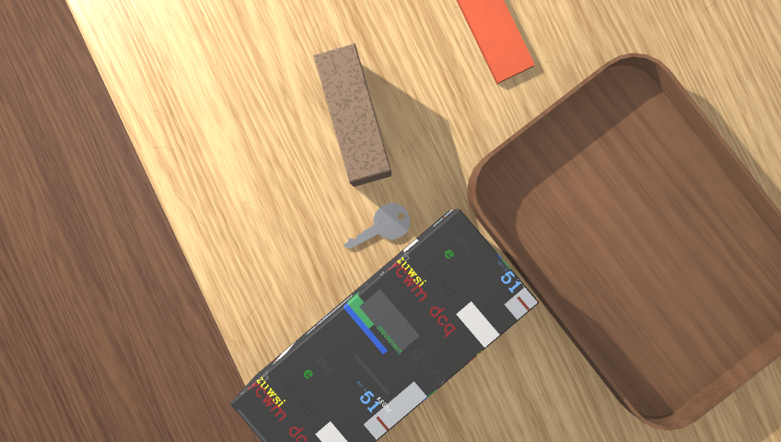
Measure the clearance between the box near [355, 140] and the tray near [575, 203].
4.5 cm

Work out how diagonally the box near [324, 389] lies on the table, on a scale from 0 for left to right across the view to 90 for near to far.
40 degrees

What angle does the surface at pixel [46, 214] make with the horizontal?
0 degrees

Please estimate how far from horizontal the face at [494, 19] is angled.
0 degrees

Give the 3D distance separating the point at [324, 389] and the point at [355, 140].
12.8 cm

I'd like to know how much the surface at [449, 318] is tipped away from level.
0 degrees

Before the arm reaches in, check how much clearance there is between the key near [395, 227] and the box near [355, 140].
1.5 cm

